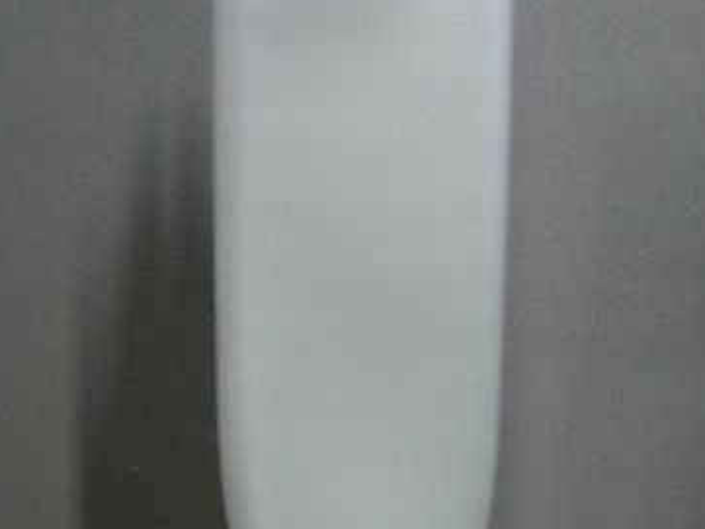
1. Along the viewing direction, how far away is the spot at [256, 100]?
In this image, the depth of the spot at [256, 100] is roughly 0.113 m.
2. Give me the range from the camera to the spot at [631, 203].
Along the camera's viewing axis, the spot at [631, 203] is 0.256 m out.
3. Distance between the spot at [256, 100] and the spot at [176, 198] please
The spot at [176, 198] lies at a distance from the spot at [256, 100] of about 0.137 m.
